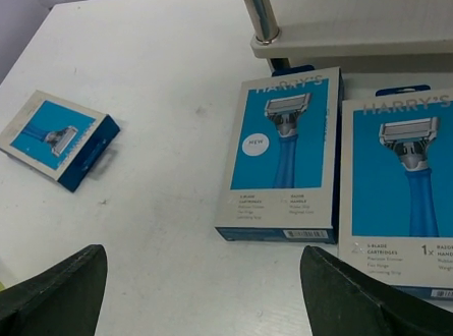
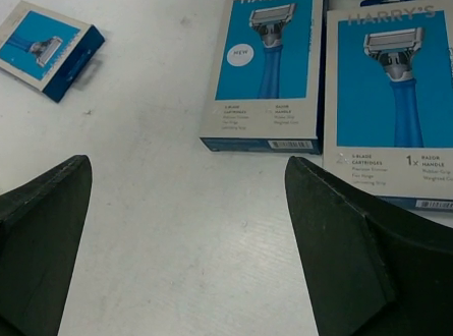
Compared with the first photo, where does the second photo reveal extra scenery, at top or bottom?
bottom
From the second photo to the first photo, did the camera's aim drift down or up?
up
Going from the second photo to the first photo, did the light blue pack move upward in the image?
no
